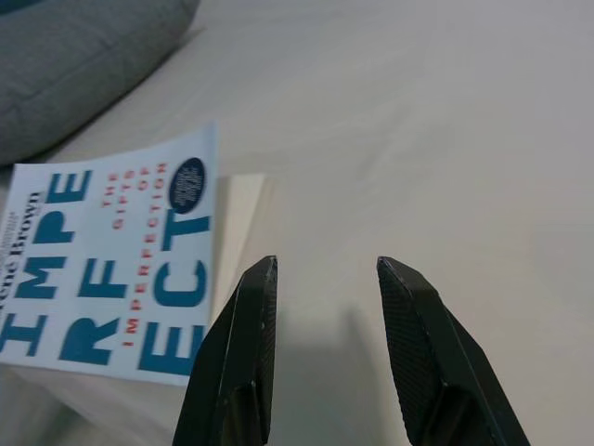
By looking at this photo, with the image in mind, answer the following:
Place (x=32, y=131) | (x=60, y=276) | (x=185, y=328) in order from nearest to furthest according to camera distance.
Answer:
(x=185, y=328) < (x=60, y=276) < (x=32, y=131)

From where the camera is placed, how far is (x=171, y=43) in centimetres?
59.4

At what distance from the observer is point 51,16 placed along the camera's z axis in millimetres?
495

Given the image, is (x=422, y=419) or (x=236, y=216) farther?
(x=236, y=216)

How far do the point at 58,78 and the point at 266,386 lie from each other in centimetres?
50.5

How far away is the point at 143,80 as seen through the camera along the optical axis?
1.854 ft

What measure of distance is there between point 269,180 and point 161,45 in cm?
41.3

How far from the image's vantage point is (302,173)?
29.9 centimetres

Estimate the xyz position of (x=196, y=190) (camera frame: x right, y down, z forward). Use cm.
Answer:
(-6.1, -1.8, 23.1)

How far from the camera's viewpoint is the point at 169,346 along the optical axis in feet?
0.683

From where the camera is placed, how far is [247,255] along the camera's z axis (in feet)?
0.797

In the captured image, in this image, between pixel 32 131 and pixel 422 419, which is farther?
pixel 32 131

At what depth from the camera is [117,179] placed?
0.270m

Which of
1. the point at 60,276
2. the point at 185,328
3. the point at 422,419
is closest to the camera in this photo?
the point at 422,419

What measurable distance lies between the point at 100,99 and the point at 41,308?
0.348 m

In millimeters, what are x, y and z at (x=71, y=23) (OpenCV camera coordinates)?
(-284, -248, 484)

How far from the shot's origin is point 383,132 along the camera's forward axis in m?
0.315

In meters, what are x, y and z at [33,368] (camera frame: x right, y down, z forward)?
(-0.164, 0.092, 0.241)

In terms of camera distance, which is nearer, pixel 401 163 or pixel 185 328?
pixel 185 328

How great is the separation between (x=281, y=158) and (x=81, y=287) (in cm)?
17.4

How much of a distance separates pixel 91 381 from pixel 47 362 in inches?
1.13

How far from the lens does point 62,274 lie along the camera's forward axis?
258 mm

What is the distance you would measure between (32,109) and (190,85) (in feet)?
0.579
